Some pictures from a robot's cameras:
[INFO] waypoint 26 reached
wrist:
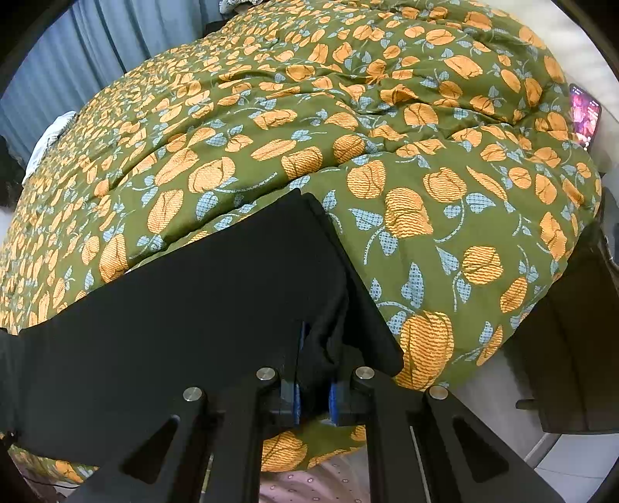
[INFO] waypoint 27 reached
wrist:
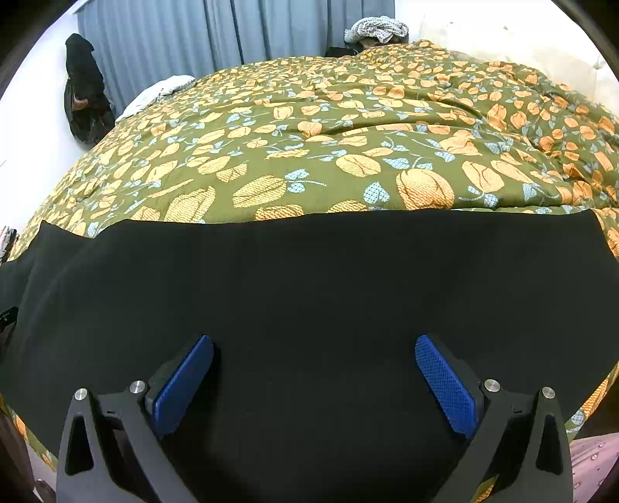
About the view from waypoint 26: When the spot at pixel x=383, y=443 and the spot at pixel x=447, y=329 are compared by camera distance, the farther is the spot at pixel x=447, y=329.
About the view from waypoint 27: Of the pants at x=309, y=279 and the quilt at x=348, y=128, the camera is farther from the quilt.
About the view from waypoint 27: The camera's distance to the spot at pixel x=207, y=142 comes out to 11.1 inches.
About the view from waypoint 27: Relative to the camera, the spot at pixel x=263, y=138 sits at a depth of 10.7 inches.
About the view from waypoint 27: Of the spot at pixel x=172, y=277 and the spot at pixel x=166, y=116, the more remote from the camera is the spot at pixel x=166, y=116.
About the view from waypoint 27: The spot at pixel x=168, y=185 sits 8.7 inches from the camera.
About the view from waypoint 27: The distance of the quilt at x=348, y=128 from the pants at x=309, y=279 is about 9.9 inches.
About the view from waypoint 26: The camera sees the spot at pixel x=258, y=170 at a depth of 7.0 inches.
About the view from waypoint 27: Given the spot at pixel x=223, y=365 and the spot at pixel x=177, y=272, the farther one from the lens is the spot at pixel x=177, y=272.
